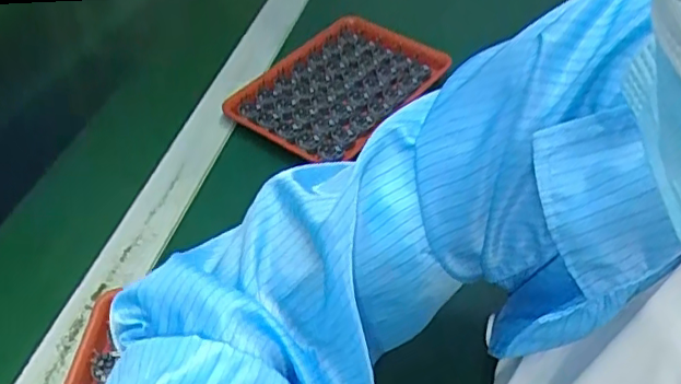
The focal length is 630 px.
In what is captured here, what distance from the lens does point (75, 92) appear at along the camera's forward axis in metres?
0.57

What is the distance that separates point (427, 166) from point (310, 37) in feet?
1.72

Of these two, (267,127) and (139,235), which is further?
(267,127)

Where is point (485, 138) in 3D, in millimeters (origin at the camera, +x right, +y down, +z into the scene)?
(66, -24, 283)

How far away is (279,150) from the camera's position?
0.65 metres

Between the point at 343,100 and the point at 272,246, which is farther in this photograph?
the point at 343,100

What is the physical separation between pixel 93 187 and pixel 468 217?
0.66m

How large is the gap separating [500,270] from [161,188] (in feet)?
1.26

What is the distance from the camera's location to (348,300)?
0.31m

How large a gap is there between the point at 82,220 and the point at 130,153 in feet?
0.55

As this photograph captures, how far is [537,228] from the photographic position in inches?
11.36

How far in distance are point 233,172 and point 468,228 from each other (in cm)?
36.2

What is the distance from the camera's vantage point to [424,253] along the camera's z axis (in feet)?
1.01

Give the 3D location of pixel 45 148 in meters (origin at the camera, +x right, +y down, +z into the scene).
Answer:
(-0.347, -0.051, 0.733)

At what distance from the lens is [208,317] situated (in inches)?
12.08

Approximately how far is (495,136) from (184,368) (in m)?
0.18

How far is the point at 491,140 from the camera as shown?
281mm

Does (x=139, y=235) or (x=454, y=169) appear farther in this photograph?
(x=139, y=235)

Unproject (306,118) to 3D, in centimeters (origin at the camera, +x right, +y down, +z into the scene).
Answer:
(-3.6, -7.8, 66.7)

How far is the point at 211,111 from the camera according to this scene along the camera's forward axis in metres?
0.67

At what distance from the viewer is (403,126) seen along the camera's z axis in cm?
31.0

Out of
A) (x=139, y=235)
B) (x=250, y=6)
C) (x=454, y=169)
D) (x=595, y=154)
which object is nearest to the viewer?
(x=595, y=154)

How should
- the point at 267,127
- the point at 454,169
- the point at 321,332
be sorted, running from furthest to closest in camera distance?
1. the point at 267,127
2. the point at 321,332
3. the point at 454,169
